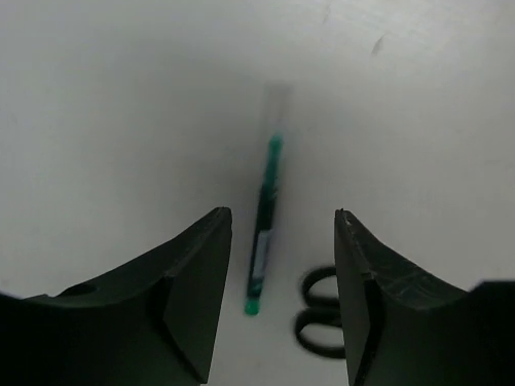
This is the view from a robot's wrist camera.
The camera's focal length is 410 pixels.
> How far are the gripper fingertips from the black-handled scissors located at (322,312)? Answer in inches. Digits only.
4.7
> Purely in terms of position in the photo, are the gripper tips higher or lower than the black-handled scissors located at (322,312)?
higher
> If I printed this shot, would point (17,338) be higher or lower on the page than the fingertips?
lower
